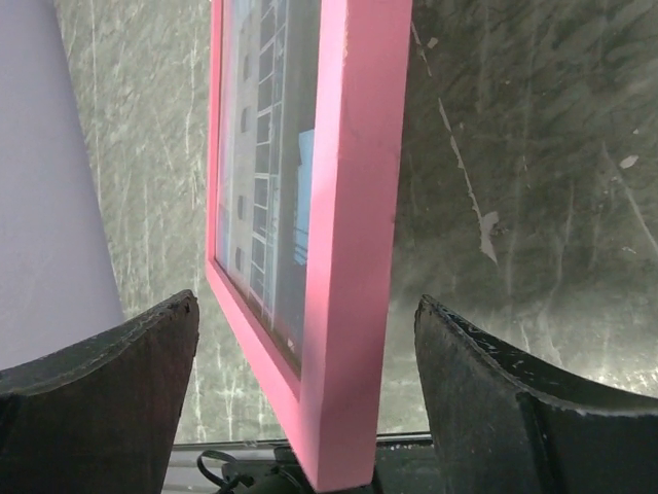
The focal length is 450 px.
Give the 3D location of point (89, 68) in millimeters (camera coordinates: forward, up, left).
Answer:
(610, 248, 332)

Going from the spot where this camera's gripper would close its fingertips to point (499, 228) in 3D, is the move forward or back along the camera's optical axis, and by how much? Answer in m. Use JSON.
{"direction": "forward", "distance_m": 0.131}

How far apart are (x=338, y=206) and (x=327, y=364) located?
5.2 cm

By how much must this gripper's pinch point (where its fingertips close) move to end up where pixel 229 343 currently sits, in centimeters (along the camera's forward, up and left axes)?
(31.1, -8.2, 9.6)

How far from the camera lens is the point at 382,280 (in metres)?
0.142

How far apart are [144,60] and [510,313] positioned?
1.600ft

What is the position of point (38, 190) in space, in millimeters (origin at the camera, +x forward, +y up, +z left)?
(596, 76, 396)

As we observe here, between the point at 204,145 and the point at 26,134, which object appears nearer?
the point at 204,145

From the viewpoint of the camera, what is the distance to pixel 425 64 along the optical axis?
0.992 feet

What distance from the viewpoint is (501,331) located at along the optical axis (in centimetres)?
28.4

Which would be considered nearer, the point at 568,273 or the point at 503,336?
the point at 568,273

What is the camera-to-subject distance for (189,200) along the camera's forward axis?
1.584 ft

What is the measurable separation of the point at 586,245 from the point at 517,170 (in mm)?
59

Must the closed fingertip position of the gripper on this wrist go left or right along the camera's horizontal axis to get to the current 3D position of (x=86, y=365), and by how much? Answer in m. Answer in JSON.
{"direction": "left", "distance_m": 0.038}

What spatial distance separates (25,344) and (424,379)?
1.870 feet

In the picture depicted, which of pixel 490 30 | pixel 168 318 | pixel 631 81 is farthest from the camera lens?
pixel 490 30

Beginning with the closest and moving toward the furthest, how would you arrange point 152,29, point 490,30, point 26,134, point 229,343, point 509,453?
point 509,453
point 490,30
point 229,343
point 152,29
point 26,134

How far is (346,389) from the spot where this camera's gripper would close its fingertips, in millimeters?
33

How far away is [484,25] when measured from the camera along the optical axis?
27.5cm

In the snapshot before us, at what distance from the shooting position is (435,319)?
12.0 cm

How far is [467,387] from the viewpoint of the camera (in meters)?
0.094

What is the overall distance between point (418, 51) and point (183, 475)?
52.3 centimetres

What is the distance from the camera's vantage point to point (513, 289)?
0.277 m

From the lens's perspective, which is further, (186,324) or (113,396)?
(186,324)

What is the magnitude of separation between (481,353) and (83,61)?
0.708 metres

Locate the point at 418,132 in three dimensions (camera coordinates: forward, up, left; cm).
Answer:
(30.9, 7.9, -6.2)

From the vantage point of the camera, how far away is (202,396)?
50.0 cm
